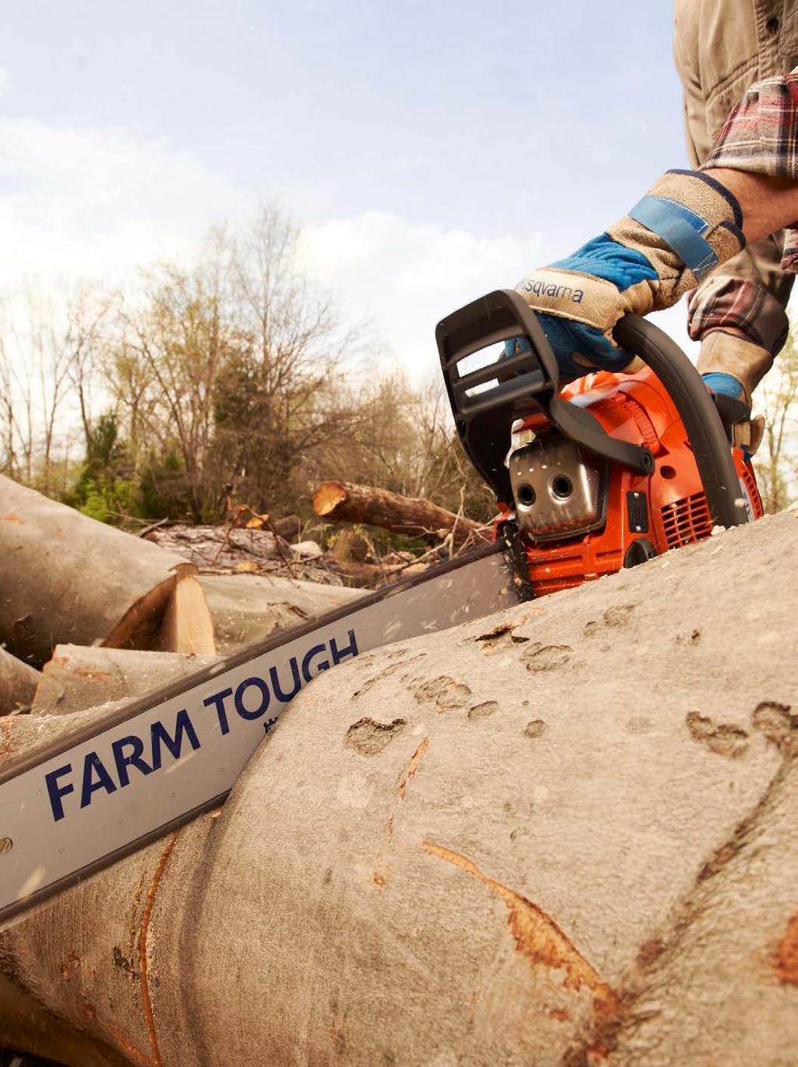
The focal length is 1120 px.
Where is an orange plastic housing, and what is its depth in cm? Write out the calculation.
Location: (659, 487)
Edges: (580, 584), (672, 403)
Apparent span = √((672 − 580)² + (584 − 403)²) = 203 px
Real span ≈ 17.1 cm
Depth = focal length × real span ÷ apparent span = 1120 × 17.1 ÷ 203 = 94.3 cm
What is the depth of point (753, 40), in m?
1.21
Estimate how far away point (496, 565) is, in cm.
95.2
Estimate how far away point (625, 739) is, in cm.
60.4
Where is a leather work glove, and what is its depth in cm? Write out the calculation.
Location: (633, 269)
Edges: (507, 354), (728, 190)
Apparent span = √((728 − 507)² + (354 − 190)²) = 275 px
Real span ≈ 21.9 cm
Depth = focal length × real span ÷ apparent span = 1120 × 21.9 ÷ 275 = 89.2 cm
